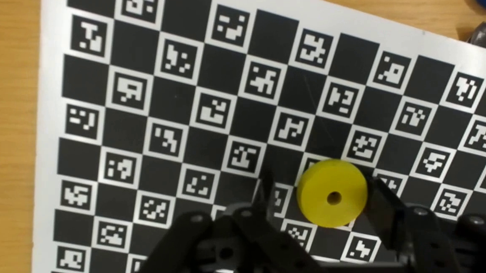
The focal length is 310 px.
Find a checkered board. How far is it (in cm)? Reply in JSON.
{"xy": [202, 91], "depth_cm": 14.9}
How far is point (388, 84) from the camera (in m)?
0.15
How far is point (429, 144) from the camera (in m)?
0.16
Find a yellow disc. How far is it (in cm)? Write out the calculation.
Position in the image: (333, 185)
Endpoints: (297, 200), (366, 186)
Span in pixels = √((366 - 297)² + (200 - 186)²) = 70 px
Real span ≈ 3.7 cm
Distance = focal length × real span / span in pixels = 310 × 3.7 / 70 = 16.4 cm
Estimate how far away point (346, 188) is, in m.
0.16
